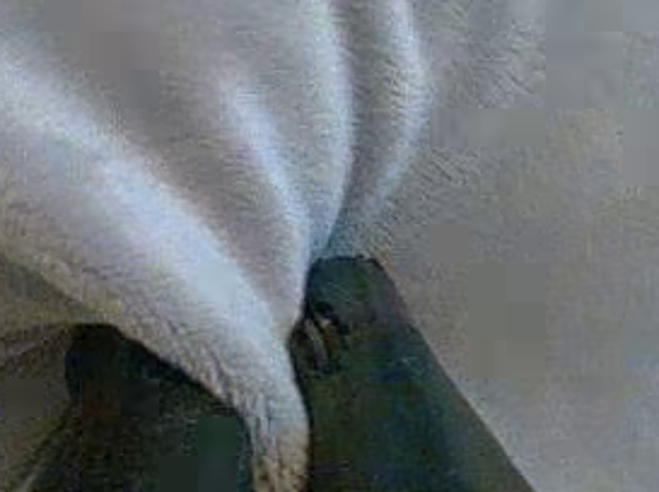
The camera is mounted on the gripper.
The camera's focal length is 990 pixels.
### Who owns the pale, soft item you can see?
I can't tell who owns it from the photo.

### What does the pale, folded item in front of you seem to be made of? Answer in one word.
Fabric

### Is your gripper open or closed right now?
Partly open, fingertips apart

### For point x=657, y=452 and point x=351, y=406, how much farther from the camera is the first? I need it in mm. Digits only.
35

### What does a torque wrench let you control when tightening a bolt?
How much torque is applied

